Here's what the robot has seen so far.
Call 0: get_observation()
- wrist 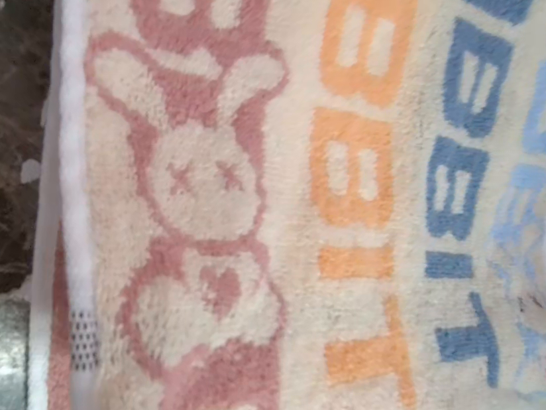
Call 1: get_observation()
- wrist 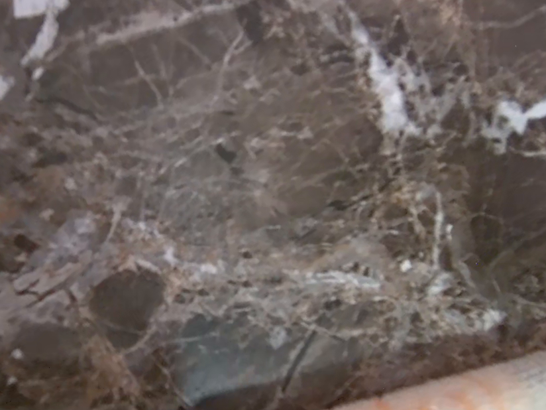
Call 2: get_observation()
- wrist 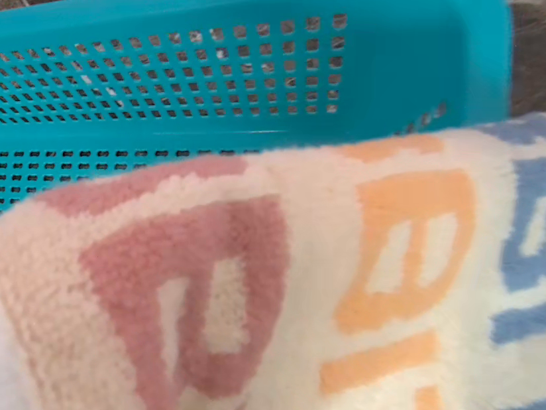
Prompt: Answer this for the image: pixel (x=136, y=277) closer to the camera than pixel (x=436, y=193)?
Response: Yes.

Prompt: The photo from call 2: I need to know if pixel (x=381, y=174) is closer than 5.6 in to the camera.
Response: Yes.

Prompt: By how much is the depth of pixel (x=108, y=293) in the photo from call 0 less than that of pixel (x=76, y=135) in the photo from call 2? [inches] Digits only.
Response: 8.6

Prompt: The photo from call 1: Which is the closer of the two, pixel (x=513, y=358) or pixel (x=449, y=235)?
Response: pixel (x=449, y=235)

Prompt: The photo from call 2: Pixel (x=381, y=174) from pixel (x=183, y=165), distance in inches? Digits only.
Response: 1.9

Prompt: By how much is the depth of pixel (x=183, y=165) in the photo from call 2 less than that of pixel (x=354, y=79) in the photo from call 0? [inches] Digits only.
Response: 2.9

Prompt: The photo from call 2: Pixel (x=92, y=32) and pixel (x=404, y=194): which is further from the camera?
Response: pixel (x=92, y=32)

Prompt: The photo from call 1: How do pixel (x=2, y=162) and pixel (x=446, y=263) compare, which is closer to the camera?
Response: pixel (x=2, y=162)

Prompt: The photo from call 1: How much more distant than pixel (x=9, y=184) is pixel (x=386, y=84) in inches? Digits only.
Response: 1.9

